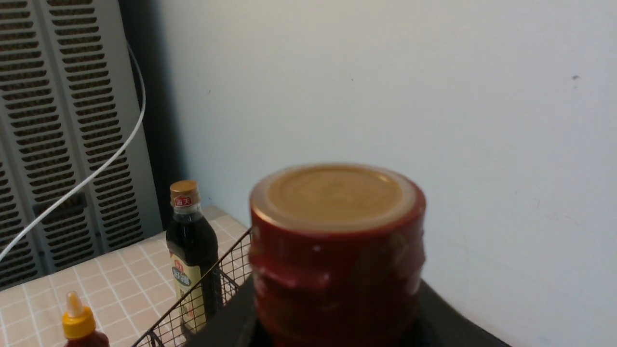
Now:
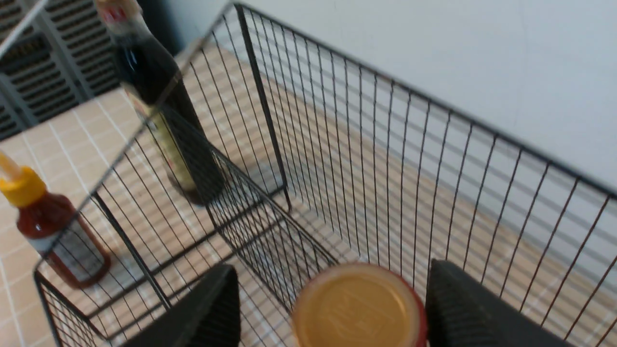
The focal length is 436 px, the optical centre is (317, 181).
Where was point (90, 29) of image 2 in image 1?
[121, 192]
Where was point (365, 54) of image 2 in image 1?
hidden
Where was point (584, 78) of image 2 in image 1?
[505, 278]
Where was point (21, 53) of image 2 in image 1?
[60, 206]
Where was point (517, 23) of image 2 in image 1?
[459, 236]
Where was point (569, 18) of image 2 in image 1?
[490, 238]
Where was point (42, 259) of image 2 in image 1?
out of view
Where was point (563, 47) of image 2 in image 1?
[489, 256]
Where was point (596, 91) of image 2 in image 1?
[513, 288]
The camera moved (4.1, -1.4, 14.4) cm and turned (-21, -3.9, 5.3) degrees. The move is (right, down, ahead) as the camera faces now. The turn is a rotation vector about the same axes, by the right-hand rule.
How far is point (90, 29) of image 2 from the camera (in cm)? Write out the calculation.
Match in image 1: (121, 192)
Lens distortion: small
With the camera's turn undone = (121, 192) rotated by (21, 3.9, -5.3) degrees = (141, 46)
Shift in x = 141 - 90 = 51 px
Pixels from centre = 141 - 317 = -176 px
Depth = (focal length × move right - pixels from centre × move ahead) / shift = (436 × 4.1 - (-176) × 14.4) / 51 = (1787.6 - (-2534.4)) / 51 = 4322 / 51 = 84.7 cm
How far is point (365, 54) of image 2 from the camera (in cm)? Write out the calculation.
Match in image 1: hidden, so can't triangulate
Depth by eye ≈ 52.3 cm
